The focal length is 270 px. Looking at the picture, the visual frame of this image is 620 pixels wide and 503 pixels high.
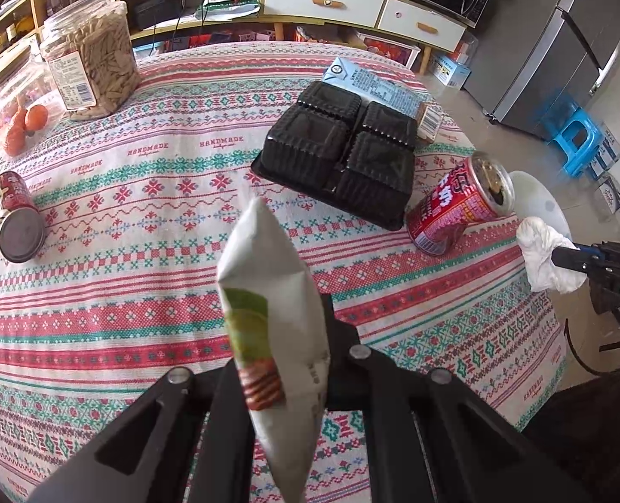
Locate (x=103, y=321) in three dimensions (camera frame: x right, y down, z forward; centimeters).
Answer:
(-13.2, 4.8, 12.8)

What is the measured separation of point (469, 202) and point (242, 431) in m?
0.159

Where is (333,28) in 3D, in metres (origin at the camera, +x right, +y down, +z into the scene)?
(0.117, -1.064, 0.935)

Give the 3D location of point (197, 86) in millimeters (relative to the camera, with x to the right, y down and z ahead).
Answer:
(-131, -189, 242)

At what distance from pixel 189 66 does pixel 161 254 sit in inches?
10.43

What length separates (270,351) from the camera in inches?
2.30

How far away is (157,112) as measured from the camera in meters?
0.208

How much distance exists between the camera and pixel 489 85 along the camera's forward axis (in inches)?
36.38

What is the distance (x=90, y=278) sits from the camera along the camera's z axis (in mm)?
137

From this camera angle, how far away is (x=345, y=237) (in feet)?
0.630

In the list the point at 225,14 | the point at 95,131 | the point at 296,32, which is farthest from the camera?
the point at 296,32

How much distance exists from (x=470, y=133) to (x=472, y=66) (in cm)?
54.6

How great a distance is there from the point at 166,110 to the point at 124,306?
19.5cm

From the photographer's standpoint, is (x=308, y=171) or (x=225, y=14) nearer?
(x=308, y=171)

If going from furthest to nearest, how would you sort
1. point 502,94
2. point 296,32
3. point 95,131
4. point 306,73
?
point 502,94
point 296,32
point 306,73
point 95,131

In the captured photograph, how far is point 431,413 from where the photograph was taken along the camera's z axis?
5.8cm

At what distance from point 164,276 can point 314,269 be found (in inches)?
3.96

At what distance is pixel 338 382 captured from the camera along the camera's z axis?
72 mm

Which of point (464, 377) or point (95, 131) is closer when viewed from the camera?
point (464, 377)

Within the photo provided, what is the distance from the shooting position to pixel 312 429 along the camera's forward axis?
0.058 meters

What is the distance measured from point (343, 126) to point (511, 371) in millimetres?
244

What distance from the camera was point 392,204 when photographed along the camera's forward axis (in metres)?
0.160

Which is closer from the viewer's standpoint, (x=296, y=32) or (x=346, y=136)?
(x=346, y=136)
